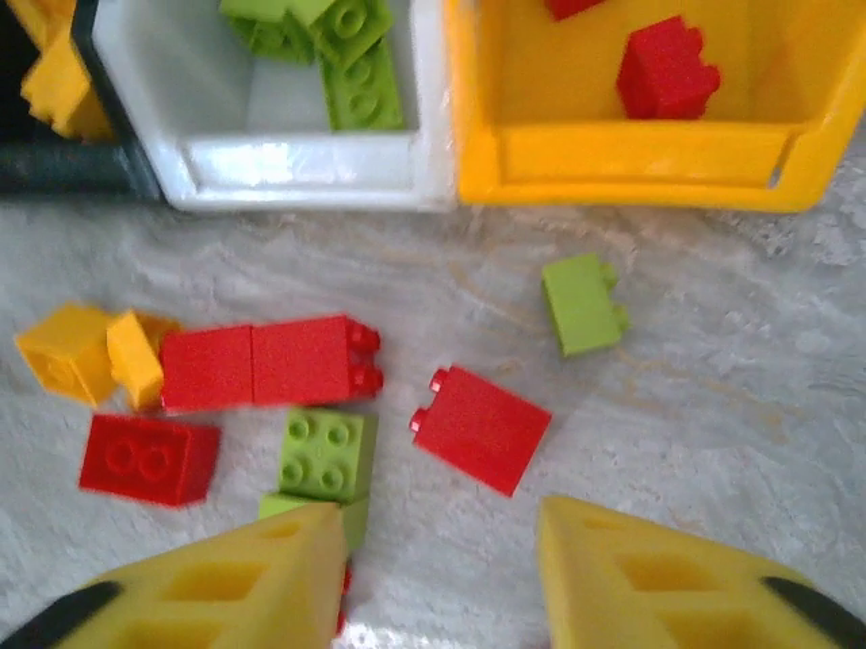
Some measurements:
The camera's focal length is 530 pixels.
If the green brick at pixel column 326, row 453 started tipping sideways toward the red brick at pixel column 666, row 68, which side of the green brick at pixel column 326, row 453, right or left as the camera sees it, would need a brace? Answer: Right
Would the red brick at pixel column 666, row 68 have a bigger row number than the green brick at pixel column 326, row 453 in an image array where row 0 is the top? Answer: No
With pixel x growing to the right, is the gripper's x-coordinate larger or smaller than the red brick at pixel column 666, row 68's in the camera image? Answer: Smaller
